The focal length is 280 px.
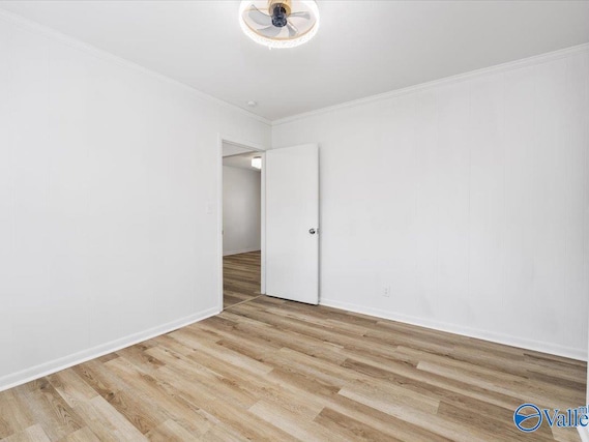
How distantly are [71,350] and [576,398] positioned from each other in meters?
3.60

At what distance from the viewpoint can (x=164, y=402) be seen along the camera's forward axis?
1773 mm

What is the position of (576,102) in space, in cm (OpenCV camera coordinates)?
(231, -97, 235)

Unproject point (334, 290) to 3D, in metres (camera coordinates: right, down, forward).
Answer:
(0.52, 0.89, 3.64)

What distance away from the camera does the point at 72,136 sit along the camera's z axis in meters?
2.19

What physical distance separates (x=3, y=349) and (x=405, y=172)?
12.2 feet

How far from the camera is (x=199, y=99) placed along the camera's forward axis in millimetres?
3130

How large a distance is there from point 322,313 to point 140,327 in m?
1.96

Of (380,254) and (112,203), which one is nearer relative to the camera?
(112,203)

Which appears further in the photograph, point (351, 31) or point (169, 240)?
point (169, 240)

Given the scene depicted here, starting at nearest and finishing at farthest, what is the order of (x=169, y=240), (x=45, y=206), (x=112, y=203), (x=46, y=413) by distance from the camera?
1. (x=46, y=413)
2. (x=45, y=206)
3. (x=112, y=203)
4. (x=169, y=240)

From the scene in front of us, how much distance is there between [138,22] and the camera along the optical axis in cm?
200

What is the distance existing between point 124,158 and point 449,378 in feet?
10.4

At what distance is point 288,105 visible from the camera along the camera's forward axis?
3550 mm

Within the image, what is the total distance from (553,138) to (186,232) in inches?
138

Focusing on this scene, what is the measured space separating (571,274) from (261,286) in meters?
3.44

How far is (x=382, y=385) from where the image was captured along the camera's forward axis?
6.47 ft

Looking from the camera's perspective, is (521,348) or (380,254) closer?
(521,348)

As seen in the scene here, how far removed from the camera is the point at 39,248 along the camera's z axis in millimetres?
2025

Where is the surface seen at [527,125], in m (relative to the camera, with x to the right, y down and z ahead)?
(2.06, -0.84, 2.53)

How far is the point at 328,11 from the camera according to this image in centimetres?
189

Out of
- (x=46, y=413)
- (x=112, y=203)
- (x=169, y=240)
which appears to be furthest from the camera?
(x=169, y=240)

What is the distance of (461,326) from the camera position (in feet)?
9.26
